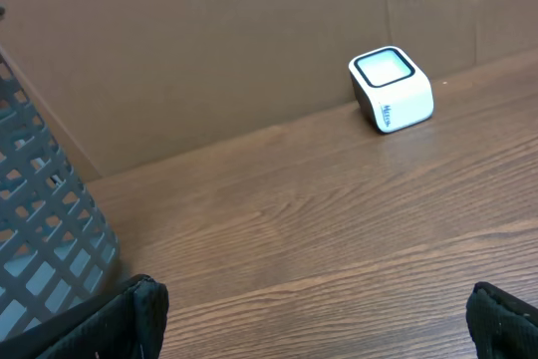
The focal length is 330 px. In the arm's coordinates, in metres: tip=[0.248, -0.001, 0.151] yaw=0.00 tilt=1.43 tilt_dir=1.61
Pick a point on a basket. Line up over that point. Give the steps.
Basket: at (57, 249)
Going straight down, the gripper lands: below the picture
Gap right in the picture ≈ -0.247 m
Gap up in the picture ≈ 0.135 m
Picture right, in the arm's axes = (cos(yaw), sin(yaw)) = (cos(0.00), sin(0.00)) = (1.000, 0.000)
Picture up, in the arm's axes = (-sin(yaw), cos(yaw)) = (0.000, 1.000)
Move = gap right × picture right + gap up × picture up = -0.247 × (1.000, 0.000) + 0.135 × (0.000, 1.000) = (-0.247, 0.135) m
Goal = tip + move = (0.248, -0.001) + (-0.247, 0.135) = (0.001, 0.134) m
Distance to move = √((-0.247)² + 0.135²) = 0.281 m
Lined up before moving (within 0.02 m)? 0.281 ≥ 0.02, so no
